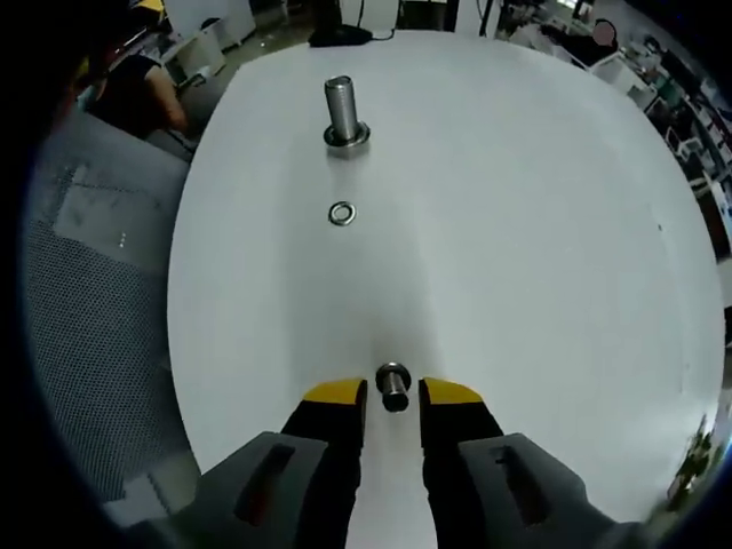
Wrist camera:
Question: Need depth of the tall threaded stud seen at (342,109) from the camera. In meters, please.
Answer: 0.137m.

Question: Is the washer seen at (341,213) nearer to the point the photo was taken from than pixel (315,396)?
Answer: No.

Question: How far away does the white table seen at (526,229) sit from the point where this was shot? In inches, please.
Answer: 6.4in.

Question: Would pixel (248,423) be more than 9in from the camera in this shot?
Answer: No.

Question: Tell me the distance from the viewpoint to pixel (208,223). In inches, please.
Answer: 6.7in.

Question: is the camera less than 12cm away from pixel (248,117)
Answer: No.

